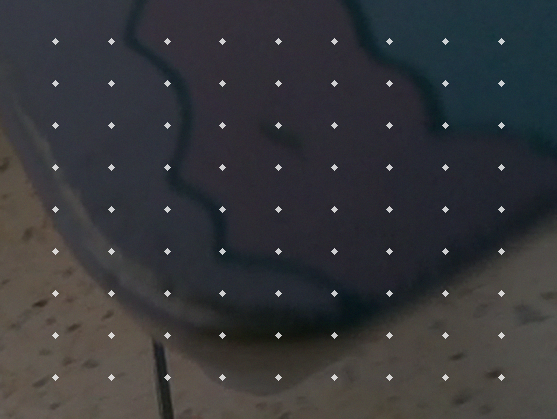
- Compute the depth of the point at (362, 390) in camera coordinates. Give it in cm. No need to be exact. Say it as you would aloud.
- fourteen centimetres
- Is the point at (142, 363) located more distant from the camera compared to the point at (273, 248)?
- yes
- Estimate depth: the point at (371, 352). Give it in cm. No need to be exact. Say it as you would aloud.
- fourteen centimetres
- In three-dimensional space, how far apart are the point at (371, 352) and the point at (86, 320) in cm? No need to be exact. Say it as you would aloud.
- six centimetres
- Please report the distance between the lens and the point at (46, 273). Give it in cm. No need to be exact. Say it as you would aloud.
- fifteen centimetres
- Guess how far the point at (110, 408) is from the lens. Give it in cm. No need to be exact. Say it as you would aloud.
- fourteen centimetres
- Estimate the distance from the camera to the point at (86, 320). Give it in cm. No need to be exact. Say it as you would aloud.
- fifteen centimetres
